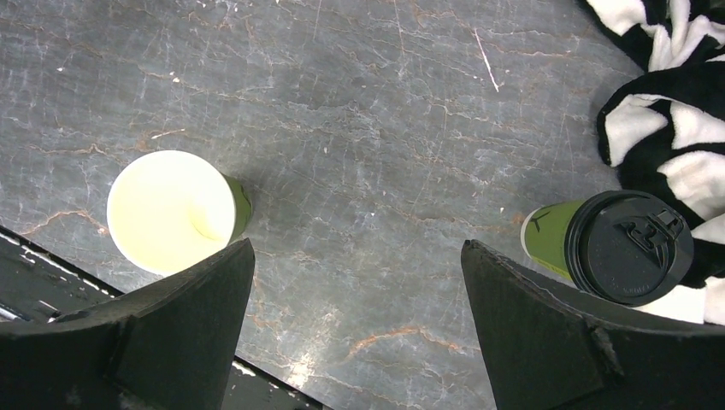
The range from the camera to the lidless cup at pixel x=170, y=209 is 30.0 cm.
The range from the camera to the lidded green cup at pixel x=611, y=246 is 26.7 cm.
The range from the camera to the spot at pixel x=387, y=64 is 37.3 cm.
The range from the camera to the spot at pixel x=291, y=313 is 37.3 cm.
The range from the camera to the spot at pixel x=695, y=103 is 31.9 cm.
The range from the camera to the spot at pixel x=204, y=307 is 10.2 cm.
